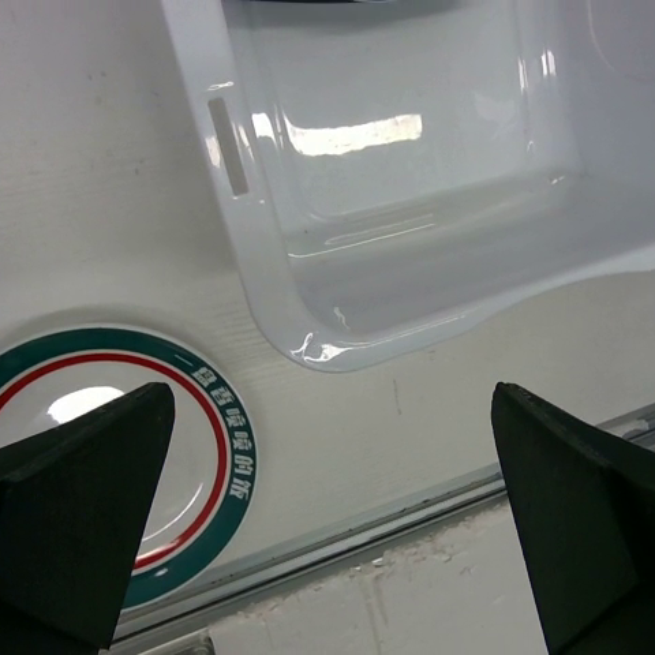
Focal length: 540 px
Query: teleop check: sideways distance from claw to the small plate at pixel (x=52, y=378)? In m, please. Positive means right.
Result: -0.181
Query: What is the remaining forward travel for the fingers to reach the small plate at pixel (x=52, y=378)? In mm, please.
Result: 105
